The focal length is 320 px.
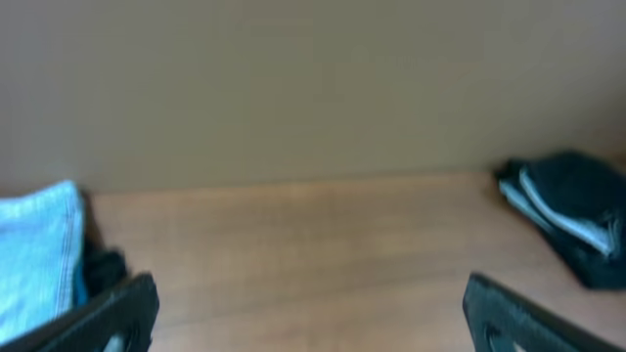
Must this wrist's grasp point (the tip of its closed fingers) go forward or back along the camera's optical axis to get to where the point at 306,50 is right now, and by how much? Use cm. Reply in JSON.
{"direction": "forward", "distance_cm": 32.2}

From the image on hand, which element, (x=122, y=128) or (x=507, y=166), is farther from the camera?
(x=507, y=166)

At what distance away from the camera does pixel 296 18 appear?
0.39 metres

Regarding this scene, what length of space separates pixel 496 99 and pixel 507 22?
141 millimetres

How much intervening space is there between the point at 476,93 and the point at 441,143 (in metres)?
0.11

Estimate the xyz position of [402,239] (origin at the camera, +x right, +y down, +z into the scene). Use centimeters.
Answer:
(14.9, 10.5, 53.4)

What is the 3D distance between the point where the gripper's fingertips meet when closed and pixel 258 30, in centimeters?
36.7

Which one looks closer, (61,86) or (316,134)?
(61,86)

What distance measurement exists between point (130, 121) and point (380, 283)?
0.43 meters

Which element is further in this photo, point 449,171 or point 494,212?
point 449,171

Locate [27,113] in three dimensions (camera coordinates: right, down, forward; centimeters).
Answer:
(-36.8, -8.1, 40.4)

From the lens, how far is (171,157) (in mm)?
504

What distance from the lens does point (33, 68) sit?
0.37 m

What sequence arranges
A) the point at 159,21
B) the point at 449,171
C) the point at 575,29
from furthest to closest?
the point at 449,171 > the point at 575,29 > the point at 159,21

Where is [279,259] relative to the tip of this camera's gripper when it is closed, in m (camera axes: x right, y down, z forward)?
(-0.052, 0.093, 0.393)

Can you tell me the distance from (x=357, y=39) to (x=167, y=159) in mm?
340

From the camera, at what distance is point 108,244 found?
48.2 cm

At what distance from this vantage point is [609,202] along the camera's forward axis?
556 millimetres

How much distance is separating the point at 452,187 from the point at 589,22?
0.33 meters

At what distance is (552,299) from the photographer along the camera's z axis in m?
0.47

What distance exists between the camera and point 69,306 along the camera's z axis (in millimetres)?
363

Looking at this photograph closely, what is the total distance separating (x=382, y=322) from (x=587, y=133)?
622 mm

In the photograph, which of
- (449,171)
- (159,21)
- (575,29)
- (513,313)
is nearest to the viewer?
(513,313)

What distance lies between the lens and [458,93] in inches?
20.48

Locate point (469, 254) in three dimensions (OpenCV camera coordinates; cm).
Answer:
(25.7, 12.8, 52.0)

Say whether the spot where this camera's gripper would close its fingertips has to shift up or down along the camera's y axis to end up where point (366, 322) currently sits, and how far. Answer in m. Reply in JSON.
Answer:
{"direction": "down", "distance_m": 0.163}

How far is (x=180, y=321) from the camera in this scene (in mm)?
409
